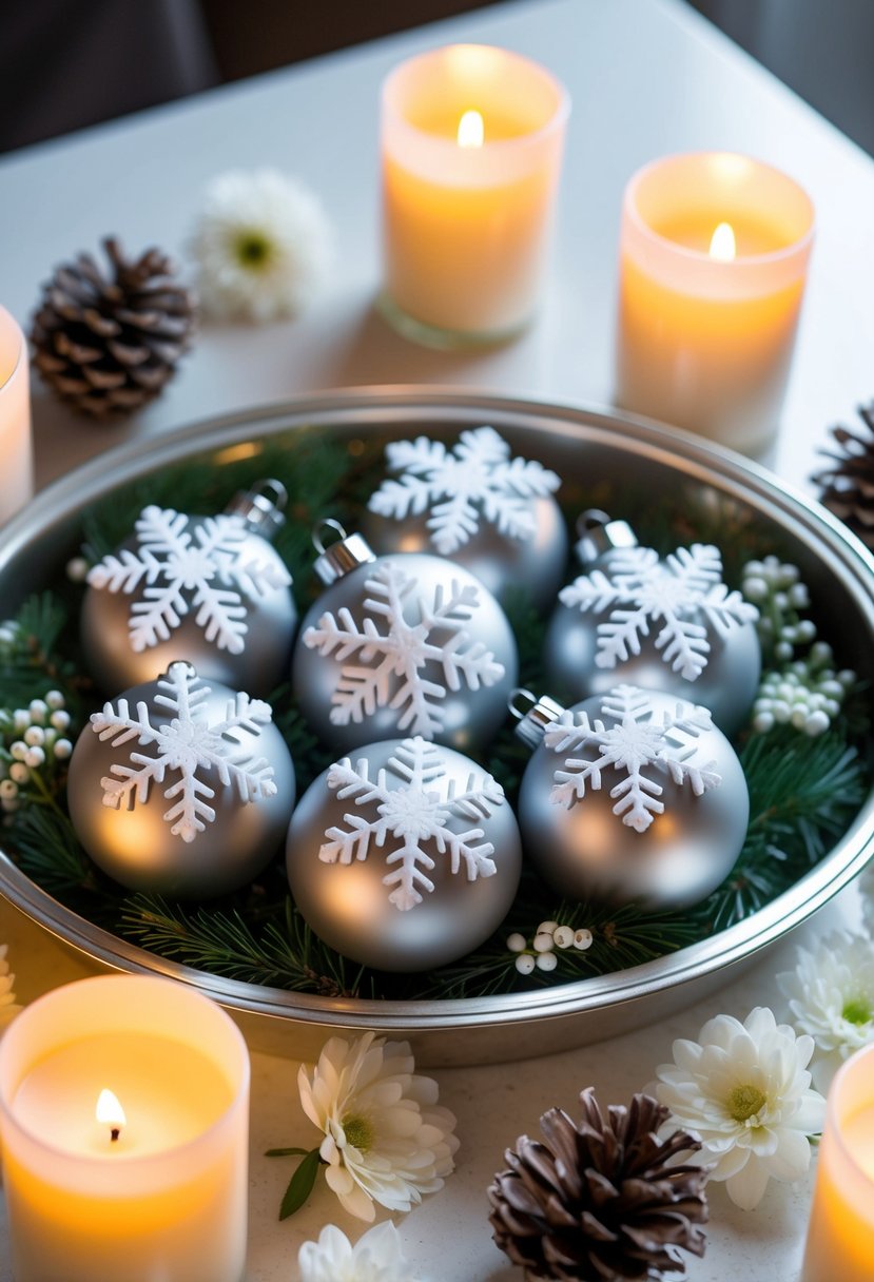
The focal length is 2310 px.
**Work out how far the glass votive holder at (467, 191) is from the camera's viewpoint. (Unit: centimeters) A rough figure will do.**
82 centimeters

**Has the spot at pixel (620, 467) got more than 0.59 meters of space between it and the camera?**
Yes

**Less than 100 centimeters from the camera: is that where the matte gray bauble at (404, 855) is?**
Yes

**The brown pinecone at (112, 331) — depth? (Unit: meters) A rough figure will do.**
0.82 meters

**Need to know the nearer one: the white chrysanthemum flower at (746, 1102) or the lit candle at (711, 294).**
The white chrysanthemum flower

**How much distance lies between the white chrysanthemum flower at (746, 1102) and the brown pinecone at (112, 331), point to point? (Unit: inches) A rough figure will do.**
14 inches

